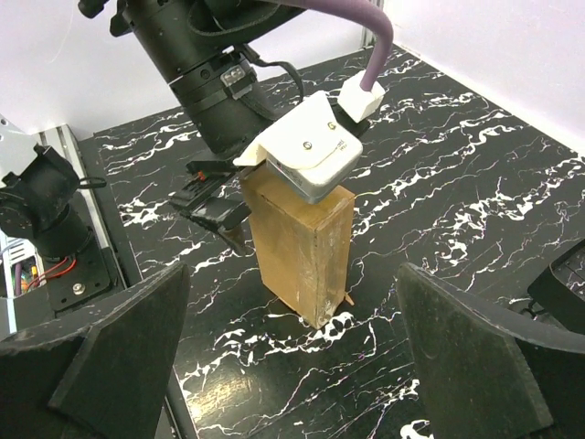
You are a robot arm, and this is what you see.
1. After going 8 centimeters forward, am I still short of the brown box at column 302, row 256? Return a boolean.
True
